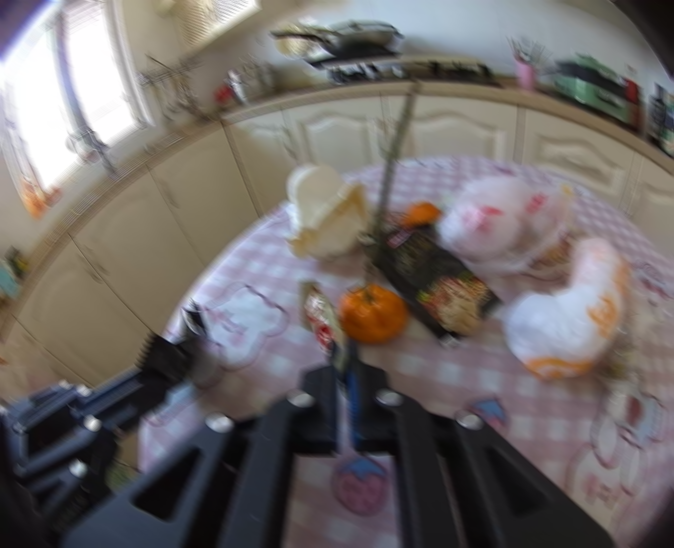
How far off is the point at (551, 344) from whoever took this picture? approximately 9.5 centimetres
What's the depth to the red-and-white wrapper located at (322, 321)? approximately 13.7 centimetres
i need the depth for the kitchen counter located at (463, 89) approximately 48.9 centimetres
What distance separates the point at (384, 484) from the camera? approximately 9.3 centimetres
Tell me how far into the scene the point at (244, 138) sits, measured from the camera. approximately 102.1 centimetres
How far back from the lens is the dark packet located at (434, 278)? approximately 16.5 centimetres
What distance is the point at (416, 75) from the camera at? approximately 65.7 centimetres
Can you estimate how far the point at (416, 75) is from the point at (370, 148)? approximately 33.6 centimetres
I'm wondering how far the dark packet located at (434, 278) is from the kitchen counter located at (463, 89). approximately 65.9 centimetres
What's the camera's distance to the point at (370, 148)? approximately 78.8 centimetres
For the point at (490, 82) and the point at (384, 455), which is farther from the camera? the point at (490, 82)
